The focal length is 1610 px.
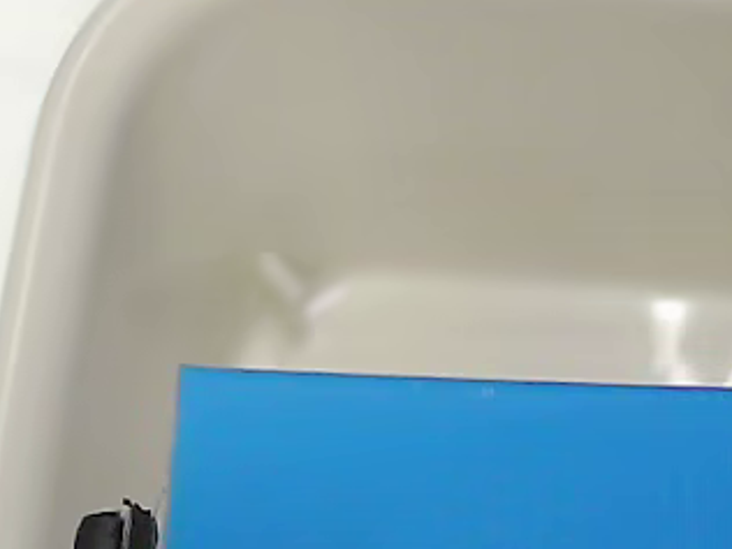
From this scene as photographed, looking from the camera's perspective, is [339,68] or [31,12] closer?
[339,68]

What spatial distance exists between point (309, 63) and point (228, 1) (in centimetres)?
2.3

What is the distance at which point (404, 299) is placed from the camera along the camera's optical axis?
332 millimetres

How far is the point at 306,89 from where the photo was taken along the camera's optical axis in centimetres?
27.2

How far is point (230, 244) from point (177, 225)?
1.9 centimetres

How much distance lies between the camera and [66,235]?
0.237 m

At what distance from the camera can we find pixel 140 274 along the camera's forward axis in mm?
279

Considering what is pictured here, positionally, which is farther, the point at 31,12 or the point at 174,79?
the point at 31,12

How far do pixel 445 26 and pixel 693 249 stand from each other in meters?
0.086

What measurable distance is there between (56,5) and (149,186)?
0.116 meters

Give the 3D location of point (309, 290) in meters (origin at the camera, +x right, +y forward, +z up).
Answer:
(-0.012, 0.328, -0.003)

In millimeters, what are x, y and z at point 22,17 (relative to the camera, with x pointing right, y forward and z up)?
(-81, 367, 61)

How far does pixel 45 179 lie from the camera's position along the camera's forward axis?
237 mm

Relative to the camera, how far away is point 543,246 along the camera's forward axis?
12.63 inches

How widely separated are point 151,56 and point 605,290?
0.125m

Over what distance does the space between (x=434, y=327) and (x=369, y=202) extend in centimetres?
3.7

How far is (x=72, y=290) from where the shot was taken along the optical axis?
23.9 cm

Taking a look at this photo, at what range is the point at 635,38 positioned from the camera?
26.0 cm

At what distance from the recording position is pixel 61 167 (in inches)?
9.34

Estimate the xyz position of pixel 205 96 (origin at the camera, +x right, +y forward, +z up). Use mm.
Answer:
(-27, 264, 30)
